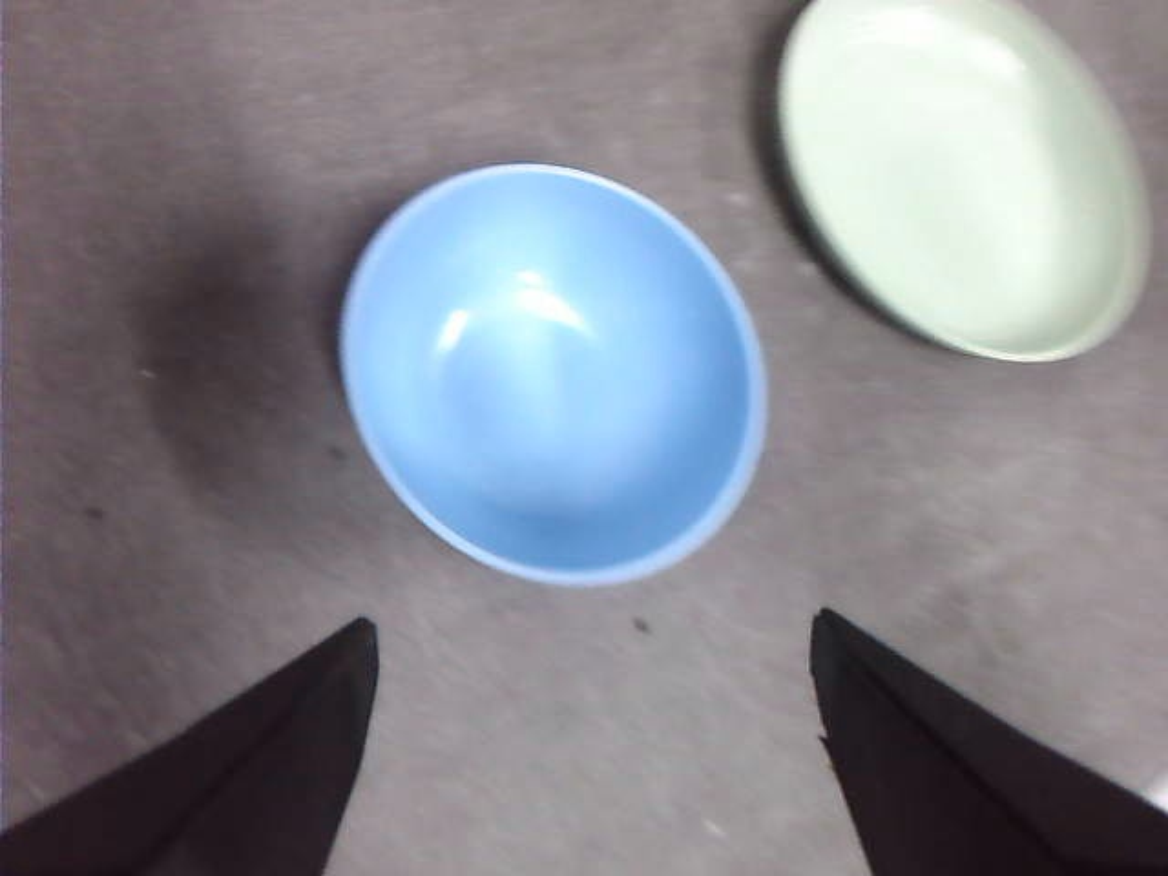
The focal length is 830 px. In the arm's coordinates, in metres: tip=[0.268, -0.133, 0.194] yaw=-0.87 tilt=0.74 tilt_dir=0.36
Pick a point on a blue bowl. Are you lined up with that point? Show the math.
Blue bowl: at (553, 360)
Going straight down, the gripper lands at: (454, 687)
Offset right in the image ~ 0.029 m
Offset up in the image ~ 0.117 m
Image right, in the arm's axes = (cos(yaw), sin(yaw)) = (cos(-0.87), sin(-0.87)) = (0.645, -0.764)
Image up, in the arm's axes = (-sin(yaw), cos(yaw)) = (0.764, 0.645)
Move = offset right * image right + offset up * image up = 0.029 * (0.645, -0.764) + 0.117 * (0.764, 0.645) = (0.108, 0.053) m
New position = tip + move = (0.268, -0.133) + (0.108, 0.053) = (0.376, -0.080) m
Distance to move = sqrt(0.108**2 + 0.053**2) = 0.120 m
Lined up (within 0.02 m)? 0.120 >= 0.02, so no
